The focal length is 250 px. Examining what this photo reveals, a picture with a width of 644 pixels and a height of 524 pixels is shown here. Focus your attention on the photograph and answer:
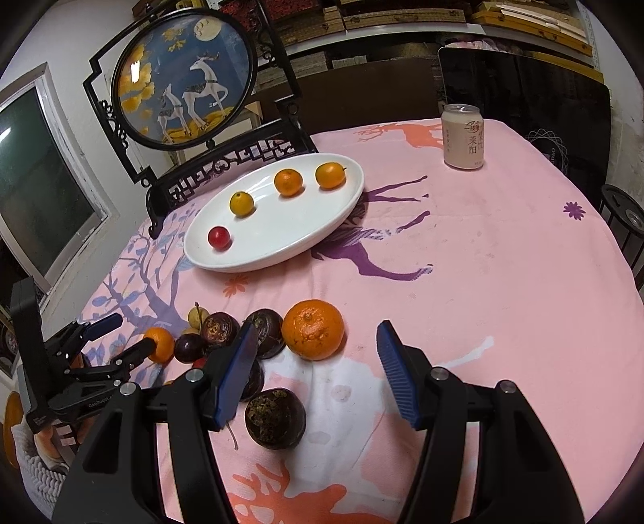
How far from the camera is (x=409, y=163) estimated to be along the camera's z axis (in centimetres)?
33.8

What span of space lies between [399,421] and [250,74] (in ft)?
1.750

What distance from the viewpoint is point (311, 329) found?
164 mm

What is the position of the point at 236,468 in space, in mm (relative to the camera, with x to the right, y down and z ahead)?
(-60, 150, 127)

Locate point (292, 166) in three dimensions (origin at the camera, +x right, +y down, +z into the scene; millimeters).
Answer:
(-43, -162, 392)

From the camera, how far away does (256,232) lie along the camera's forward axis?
31.5 centimetres

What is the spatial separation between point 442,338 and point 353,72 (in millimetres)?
1100

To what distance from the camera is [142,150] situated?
1065mm

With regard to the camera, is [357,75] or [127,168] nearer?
[127,168]

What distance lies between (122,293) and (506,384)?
1.653 ft

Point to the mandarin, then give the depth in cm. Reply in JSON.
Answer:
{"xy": [313, 329], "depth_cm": 16.3}

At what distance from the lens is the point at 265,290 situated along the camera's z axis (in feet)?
0.796

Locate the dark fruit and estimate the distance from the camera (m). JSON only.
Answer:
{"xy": [275, 416], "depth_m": 0.133}

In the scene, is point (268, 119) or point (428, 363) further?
point (268, 119)

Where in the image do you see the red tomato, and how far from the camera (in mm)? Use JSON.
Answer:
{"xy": [219, 237], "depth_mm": 291}

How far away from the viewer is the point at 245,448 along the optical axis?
0.139 m

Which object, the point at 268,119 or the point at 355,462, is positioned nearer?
the point at 355,462

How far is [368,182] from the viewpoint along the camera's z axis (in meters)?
0.329

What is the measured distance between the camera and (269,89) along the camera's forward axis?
962mm

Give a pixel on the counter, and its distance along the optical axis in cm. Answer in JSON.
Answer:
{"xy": [503, 258], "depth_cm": 18.1}

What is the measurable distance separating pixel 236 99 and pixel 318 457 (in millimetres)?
527
